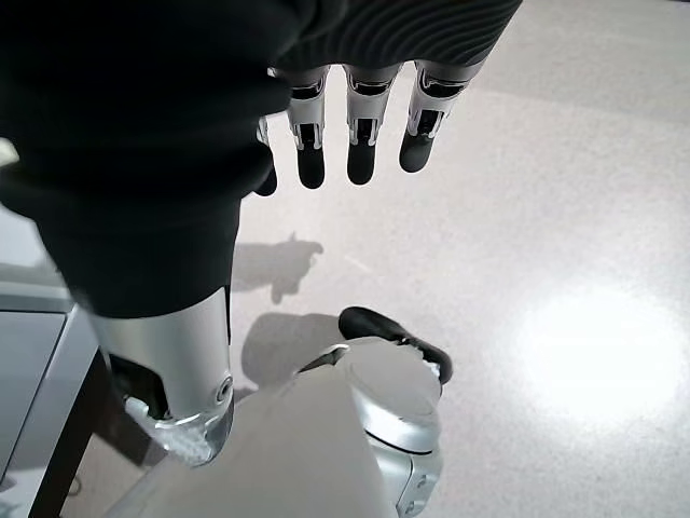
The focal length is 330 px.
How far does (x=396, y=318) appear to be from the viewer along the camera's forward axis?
0.64 m

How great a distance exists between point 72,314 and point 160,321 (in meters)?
0.65

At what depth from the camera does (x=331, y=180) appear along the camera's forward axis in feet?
2.44

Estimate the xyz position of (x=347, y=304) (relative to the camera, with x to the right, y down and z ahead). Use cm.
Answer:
(1.7, 8.4, 67.7)

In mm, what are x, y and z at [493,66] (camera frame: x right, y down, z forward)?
(315, -404, 682)

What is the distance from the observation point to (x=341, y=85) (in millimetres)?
797

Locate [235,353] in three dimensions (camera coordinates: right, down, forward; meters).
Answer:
(-0.226, 0.195, 0.728)

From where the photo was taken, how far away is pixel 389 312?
2.127ft

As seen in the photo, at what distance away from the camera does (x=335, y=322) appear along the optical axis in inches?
26.63

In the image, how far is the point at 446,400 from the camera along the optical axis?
587 mm

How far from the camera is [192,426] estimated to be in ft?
0.24

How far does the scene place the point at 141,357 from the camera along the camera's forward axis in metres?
0.06

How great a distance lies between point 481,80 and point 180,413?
2.642 feet

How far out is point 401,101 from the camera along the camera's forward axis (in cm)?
73.2
